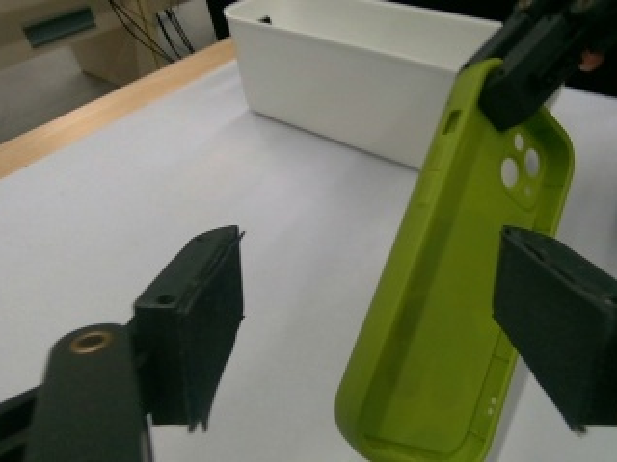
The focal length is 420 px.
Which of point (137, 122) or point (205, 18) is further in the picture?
point (205, 18)

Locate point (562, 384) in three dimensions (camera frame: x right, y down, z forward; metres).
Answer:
(0.046, 0.028, 0.073)

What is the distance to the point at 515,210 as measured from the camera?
0.184m

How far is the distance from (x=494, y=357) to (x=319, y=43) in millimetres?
250

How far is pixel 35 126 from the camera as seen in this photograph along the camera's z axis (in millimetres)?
1594

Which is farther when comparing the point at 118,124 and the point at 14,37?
the point at 14,37

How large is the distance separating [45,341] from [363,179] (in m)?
0.243

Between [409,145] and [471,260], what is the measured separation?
0.175m

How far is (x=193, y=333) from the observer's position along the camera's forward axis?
0.241 ft

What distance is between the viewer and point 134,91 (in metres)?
0.509

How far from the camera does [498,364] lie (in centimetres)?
17.6

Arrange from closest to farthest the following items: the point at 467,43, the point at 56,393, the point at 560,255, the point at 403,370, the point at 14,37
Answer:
the point at 56,393 → the point at 560,255 → the point at 403,370 → the point at 467,43 → the point at 14,37

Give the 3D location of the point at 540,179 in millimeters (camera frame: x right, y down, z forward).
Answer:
(110, -24, 192)

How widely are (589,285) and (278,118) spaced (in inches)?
14.11

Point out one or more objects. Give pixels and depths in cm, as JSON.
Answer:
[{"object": "case", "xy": [442, 318], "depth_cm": 16.4}, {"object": "bin", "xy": [351, 87], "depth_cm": 32.3}]

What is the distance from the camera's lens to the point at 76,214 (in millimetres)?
326

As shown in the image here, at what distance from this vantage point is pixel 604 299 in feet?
0.211

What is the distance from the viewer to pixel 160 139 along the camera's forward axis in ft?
1.295
